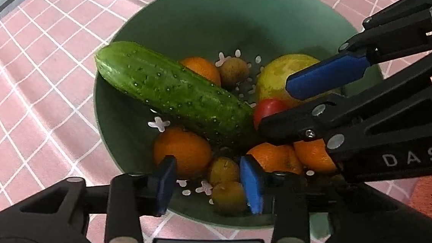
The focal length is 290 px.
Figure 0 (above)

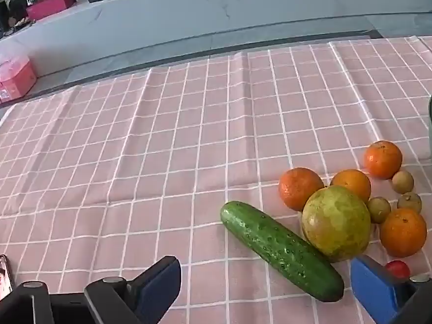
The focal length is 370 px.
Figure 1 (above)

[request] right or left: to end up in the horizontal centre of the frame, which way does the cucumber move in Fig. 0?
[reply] Right
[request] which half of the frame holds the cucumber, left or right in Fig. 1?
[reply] Right
